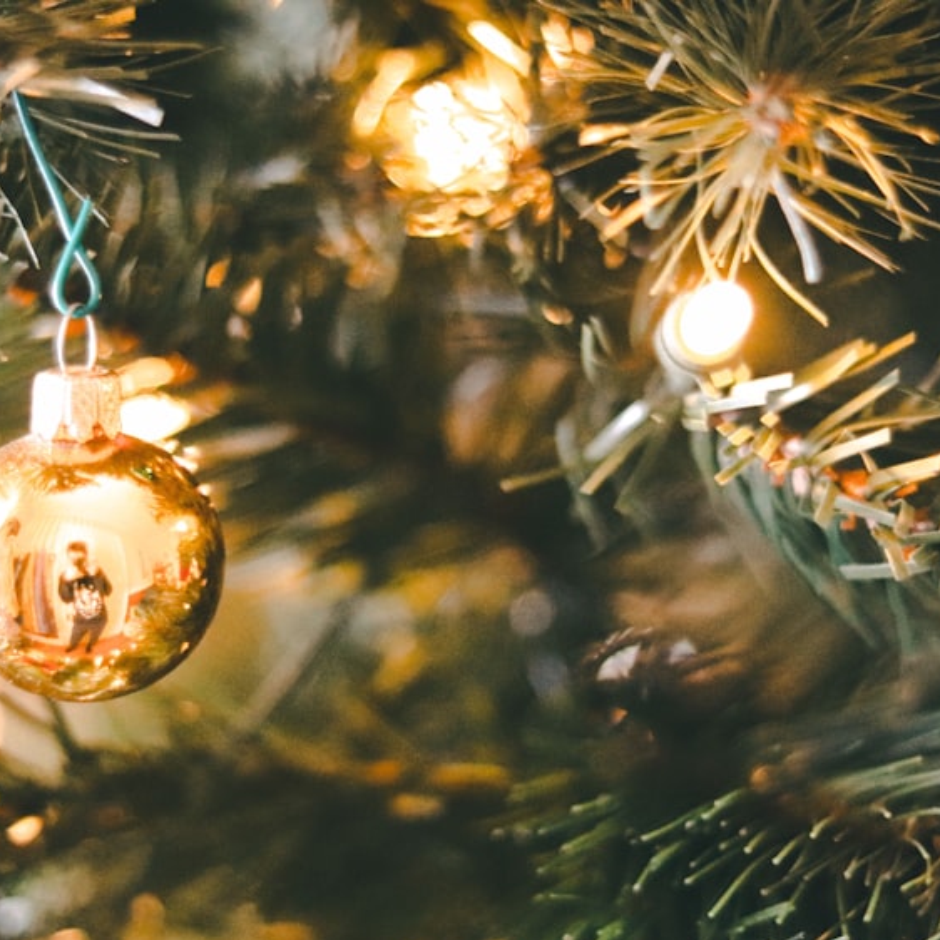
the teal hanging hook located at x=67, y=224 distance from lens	17.3 cm
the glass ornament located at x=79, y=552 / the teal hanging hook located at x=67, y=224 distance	3.9 cm
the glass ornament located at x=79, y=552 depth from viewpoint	17.4 cm
